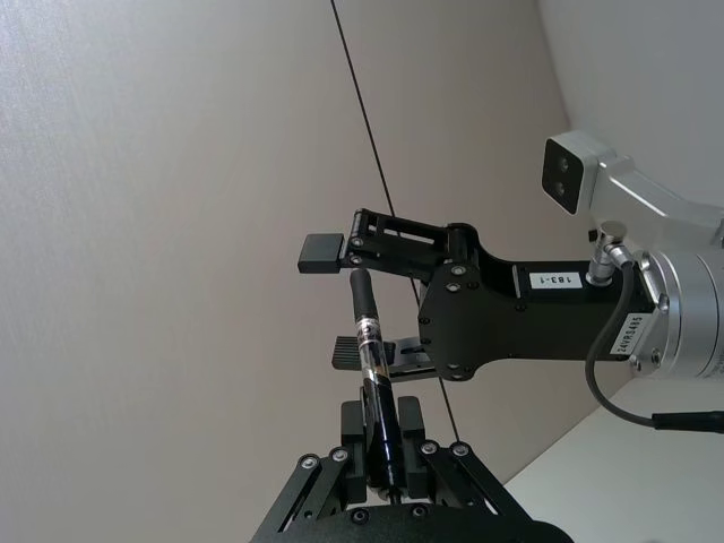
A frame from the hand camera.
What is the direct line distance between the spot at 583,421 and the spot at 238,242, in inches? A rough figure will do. ~22 inches
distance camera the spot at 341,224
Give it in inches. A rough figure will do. ~19 inches
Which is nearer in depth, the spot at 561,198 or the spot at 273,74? The spot at 561,198
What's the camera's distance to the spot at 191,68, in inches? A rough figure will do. ~16 inches
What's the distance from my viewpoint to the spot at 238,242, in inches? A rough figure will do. ~16 inches
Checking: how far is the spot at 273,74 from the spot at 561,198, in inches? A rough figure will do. ~12 inches
